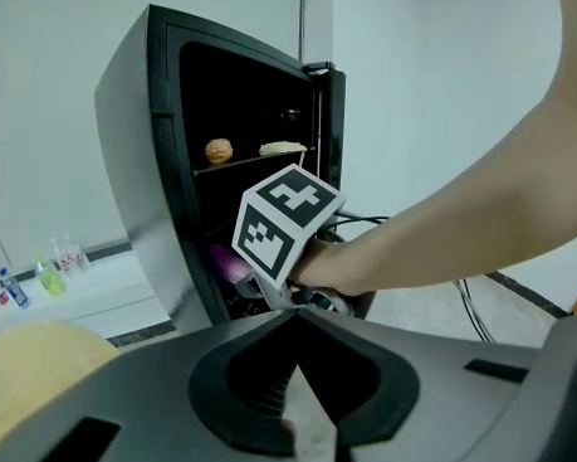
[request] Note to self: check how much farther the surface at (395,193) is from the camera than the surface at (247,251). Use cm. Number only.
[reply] 126.7
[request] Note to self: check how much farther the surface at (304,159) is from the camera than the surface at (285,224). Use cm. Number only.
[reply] 29.2
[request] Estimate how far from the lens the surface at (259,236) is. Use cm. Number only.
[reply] 15.6
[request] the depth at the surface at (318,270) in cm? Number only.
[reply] 17.3
